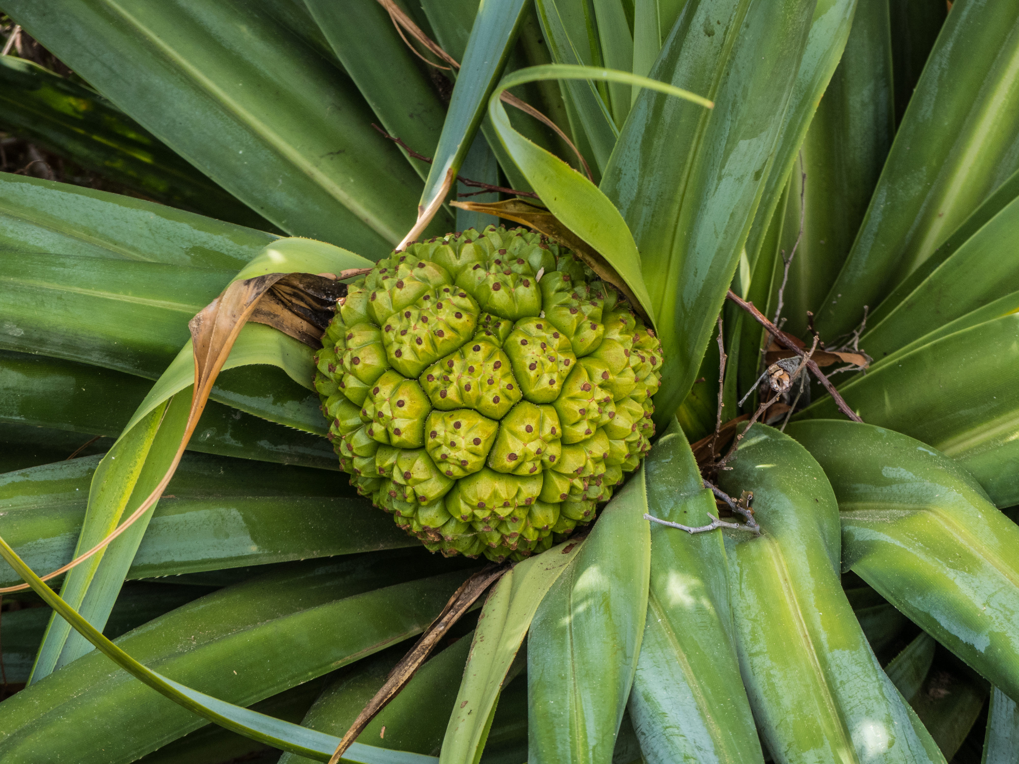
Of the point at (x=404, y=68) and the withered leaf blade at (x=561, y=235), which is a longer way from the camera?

The point at (x=404, y=68)

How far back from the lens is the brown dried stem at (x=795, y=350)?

About 0.488 m

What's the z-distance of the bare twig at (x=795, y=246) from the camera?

About 0.516 m

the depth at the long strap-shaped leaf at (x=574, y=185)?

About 0.366 m

